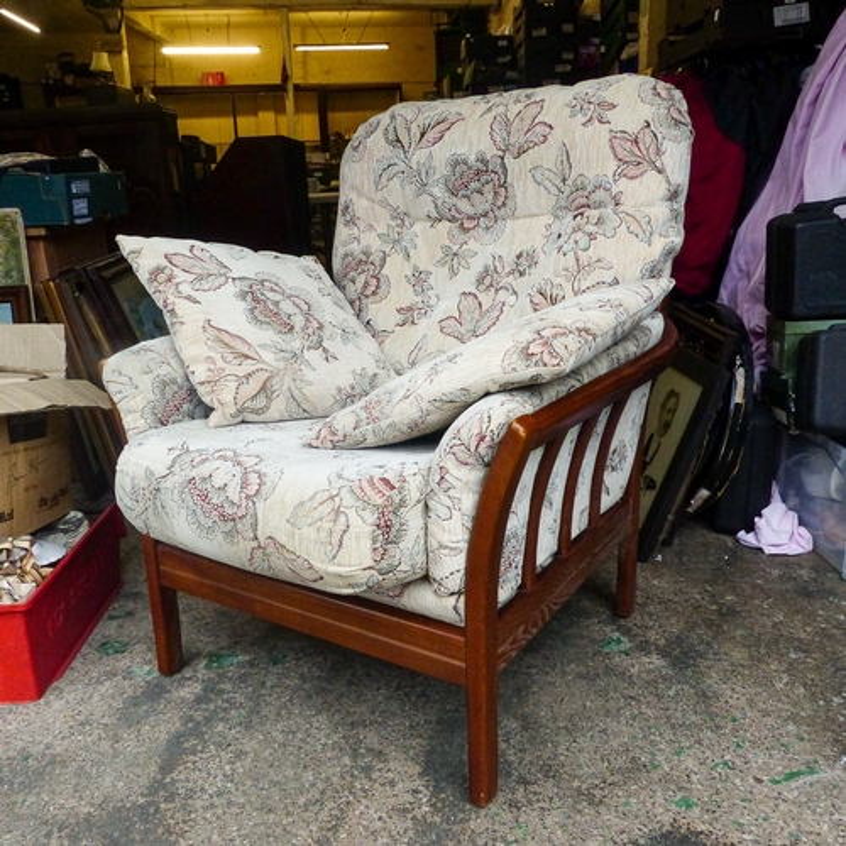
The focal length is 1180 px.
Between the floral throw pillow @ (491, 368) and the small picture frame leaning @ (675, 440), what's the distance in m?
My estimate is 0.94 metres.
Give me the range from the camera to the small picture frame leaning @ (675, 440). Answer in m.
2.34 metres from the camera.
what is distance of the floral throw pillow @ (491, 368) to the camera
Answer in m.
About 1.51 metres.
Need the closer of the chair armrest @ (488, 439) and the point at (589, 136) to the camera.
The chair armrest @ (488, 439), by the look of it.
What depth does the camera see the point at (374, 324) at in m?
Looks like 2.16 metres.
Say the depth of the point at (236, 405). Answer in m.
Around 1.86 metres.
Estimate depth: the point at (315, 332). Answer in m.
Its depth is about 1.98 metres.
